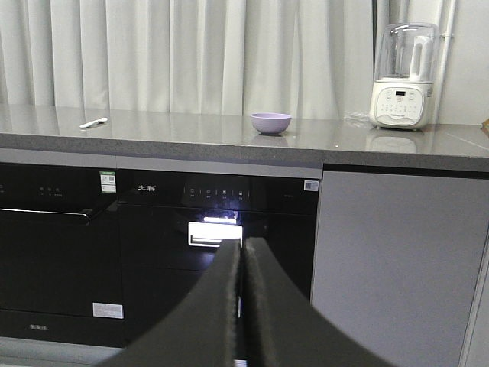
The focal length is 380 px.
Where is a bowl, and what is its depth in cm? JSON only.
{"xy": [270, 124], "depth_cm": 116.5}
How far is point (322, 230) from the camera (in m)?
1.104
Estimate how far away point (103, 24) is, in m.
1.619
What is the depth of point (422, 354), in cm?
119.0
